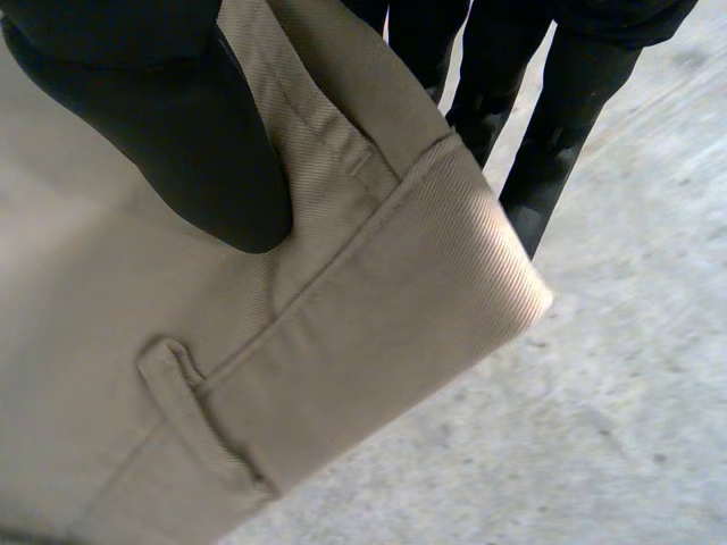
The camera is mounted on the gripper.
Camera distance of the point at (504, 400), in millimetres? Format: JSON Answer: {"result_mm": 592}
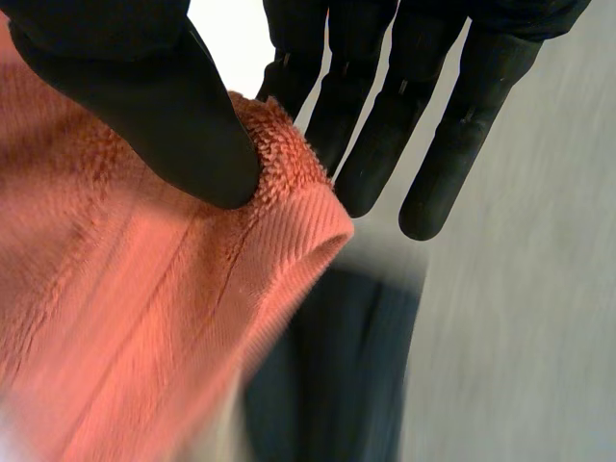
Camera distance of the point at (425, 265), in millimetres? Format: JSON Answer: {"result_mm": 613}
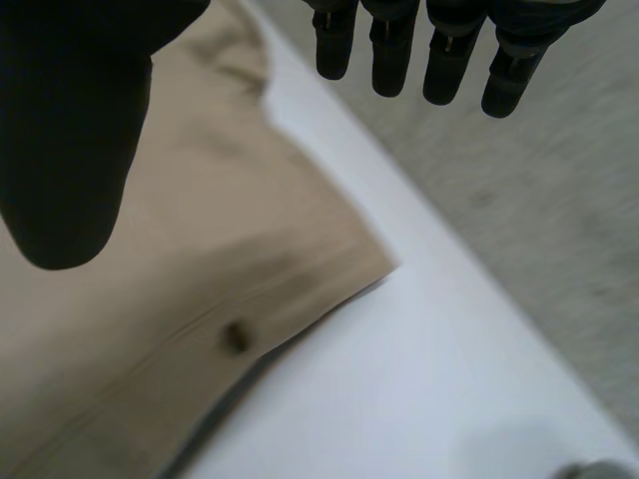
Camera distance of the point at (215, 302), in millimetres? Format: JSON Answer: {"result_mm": 251}
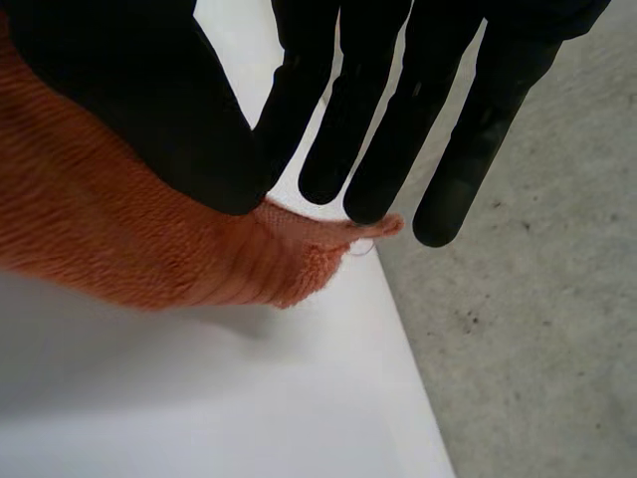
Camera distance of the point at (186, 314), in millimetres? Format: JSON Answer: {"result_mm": 137}
